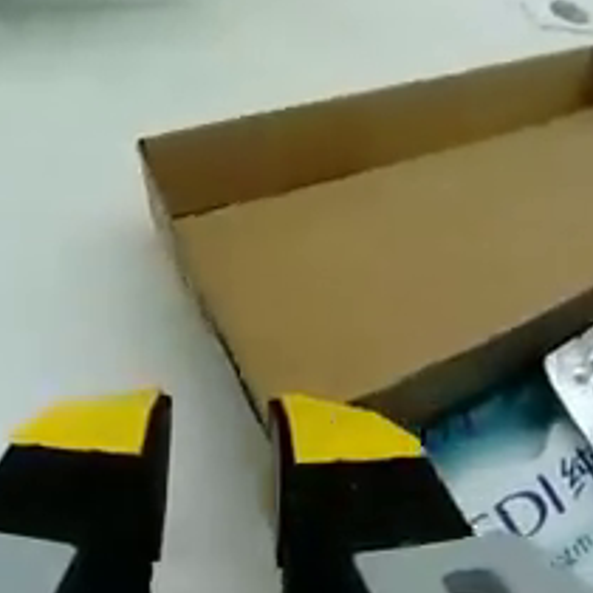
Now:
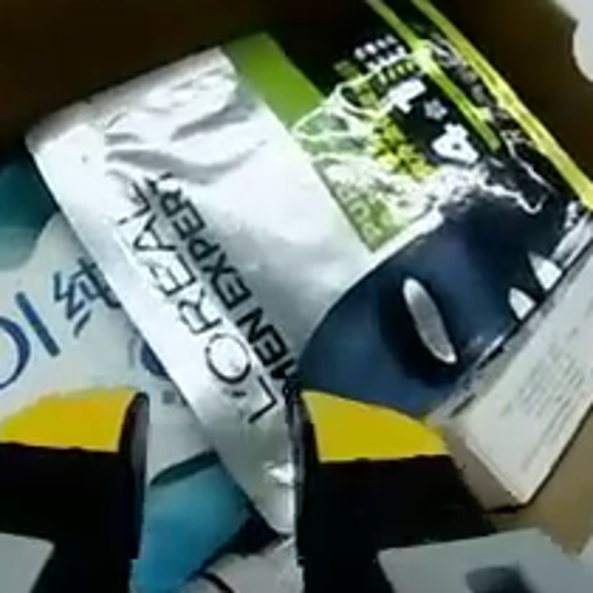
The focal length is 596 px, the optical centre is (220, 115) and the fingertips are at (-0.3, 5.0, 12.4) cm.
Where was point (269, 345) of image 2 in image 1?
out of view
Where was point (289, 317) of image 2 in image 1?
out of view
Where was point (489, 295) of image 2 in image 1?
out of view
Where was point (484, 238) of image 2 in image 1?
out of view
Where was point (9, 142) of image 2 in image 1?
[533, 368]
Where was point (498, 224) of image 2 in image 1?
out of view
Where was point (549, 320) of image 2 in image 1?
out of view
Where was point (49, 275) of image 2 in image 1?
[558, 460]
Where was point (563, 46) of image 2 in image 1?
out of view
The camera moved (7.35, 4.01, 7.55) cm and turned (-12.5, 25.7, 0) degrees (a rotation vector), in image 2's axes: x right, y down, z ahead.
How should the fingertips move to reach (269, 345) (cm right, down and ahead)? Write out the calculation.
Match in image 1: out of view, so can't triangulate
Depth ≈ 13.4 cm
Right of the camera ≈ 1.2 cm
Down from the camera ≈ 5.5 cm
From the fingertips = (right, down, depth) − fingertips = (1.2, 5.5, 13.4) − (-0.3, 5.0, 12.4) = (1.5, 0.5, 1.0) cm
Would the fingertips close on that exact spot? maybe
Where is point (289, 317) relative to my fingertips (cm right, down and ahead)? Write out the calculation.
Match in image 1: out of view, so can't triangulate
Depth ≈ 13.8 cm
Right of the camera ≈ 1.7 cm
Down from the camera ≈ 4.9 cm
From the fingertips = (right, down, depth) − fingertips = (1.7, 4.9, 13.8) − (-0.3, 5.0, 12.4) = (2.0, -0.1, 1.4) cm
Would the fingertips close on that exact spot? maybe
